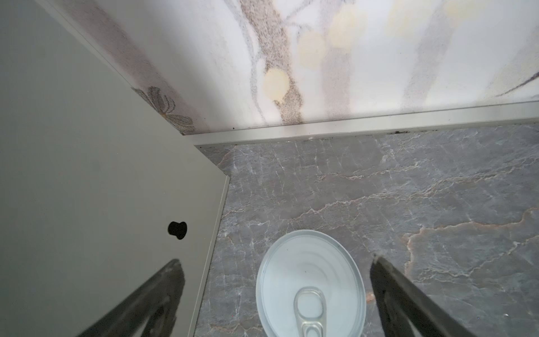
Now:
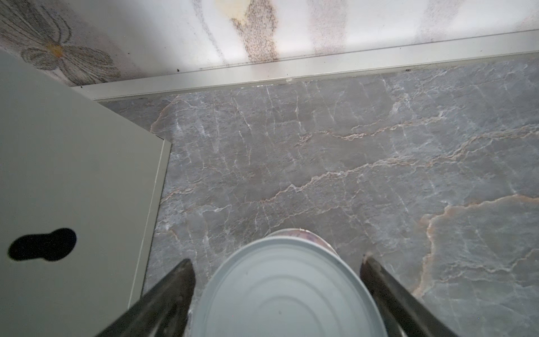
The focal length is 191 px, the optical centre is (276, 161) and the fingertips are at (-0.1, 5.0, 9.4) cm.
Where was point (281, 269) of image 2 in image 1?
[306, 247]
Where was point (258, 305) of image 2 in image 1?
[294, 266]
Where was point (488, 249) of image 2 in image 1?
[451, 259]
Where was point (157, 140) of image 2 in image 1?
[223, 175]
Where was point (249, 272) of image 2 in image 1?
[289, 249]
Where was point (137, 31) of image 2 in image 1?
[213, 107]
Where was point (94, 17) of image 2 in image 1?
[191, 100]
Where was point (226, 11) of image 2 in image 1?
[271, 96]
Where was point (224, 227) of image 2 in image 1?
[264, 236]
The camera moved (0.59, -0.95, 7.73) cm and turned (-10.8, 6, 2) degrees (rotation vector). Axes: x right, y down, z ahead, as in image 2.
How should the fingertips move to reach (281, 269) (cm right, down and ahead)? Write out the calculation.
In image 1: (306, 247)
Lens distortion: small
Without the rotation = (306, 247) rotated by (10.8, -6, -2) degrees = (287, 205)
Parallax in y = 205 - 269 = -64 px
Pixels from centre = 205 - 161 = 44 px
Depth = (focal length * move down - pixels from centre * move ahead) / parallax = (191 * (-0.95) - 44 * 7.73) / (-64) = (-181.45 - 340.12) / (-64) = -521.57 / (-64) = 8.1 cm
Right of the camera ~ 0.2 cm
Down from the camera ~ 4.3 cm
Offset = (right, down, depth) - fingertips = (0.2, 4.3, 8.1) - (-0.1, 5.0, 9.4) = (0.3, -0.7, -1.3) cm
Would the fingertips close on that exact spot? maybe
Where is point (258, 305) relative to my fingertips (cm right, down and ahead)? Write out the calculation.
In image 1: (294, 266)
Lens distortion: small
Without the rotation = (294, 266) rotated by (10.8, -6, -2) degrees = (276, 222)
Parallax in y = 222 - 305 = -83 px
Pixels from centre = 222 - 161 = 61 px
Depth = (focal length * move down - pixels from centre * move ahead) / parallax = (191 * (-0.95) - 61 * 7.73) / (-83) = (-181.45 - 471.53) / (-83) = -652.98 / (-83) = 7.9 cm
Right of the camera ~ -0.8 cm
Down from the camera ~ 5.6 cm
Offset = (right, down, depth) - fingertips = (-0.8, 5.6, 7.9) - (-0.1, 5.0, 9.4) = (-0.7, 0.6, -1.5) cm
Would the fingertips close on that exact spot? yes
